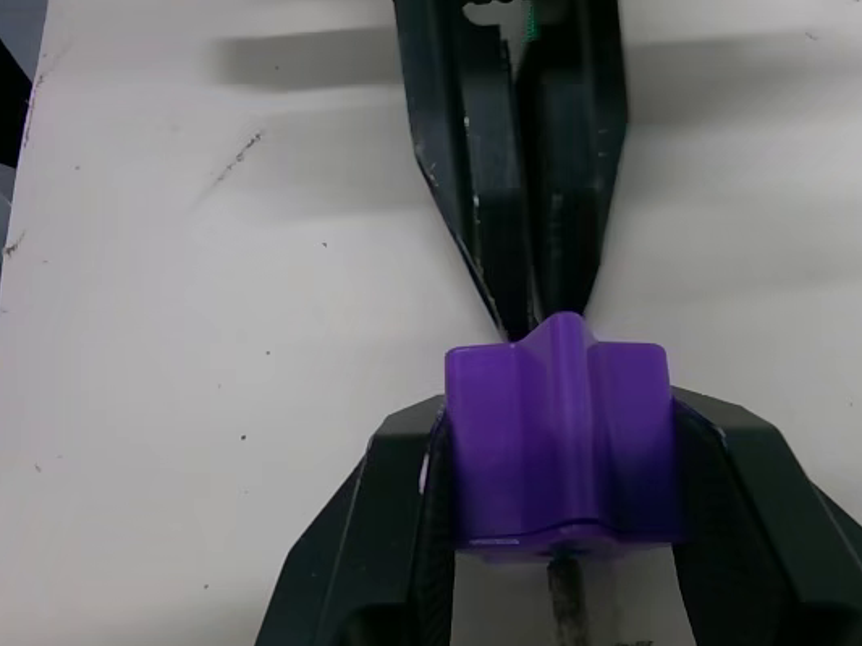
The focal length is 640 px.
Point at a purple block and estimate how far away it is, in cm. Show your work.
Position in the image: (557, 413)
Opposite edges: (452, 441), (672, 425)
Apparent size = √((672 - 452)² + (441 - 425)²) = 221 px
True size ≈ 2.9 cm
Distance from the camera = focal length × true size / apparent size = 640 × 2.9 / 221 = 8.4 cm
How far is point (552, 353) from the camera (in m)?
0.081
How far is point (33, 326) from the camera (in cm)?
11.2
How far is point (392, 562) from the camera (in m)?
0.061
